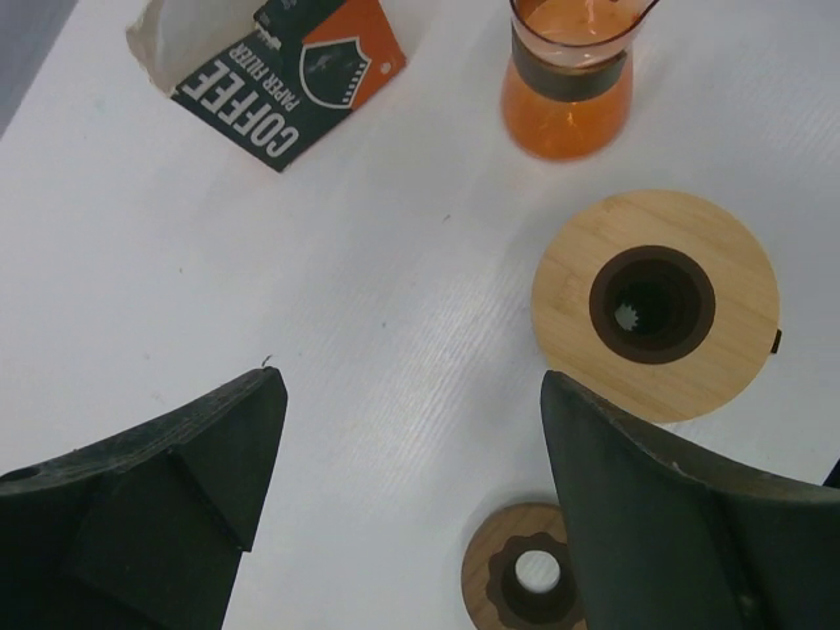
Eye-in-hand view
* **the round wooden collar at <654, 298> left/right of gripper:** right
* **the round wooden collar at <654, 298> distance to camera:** 279 mm
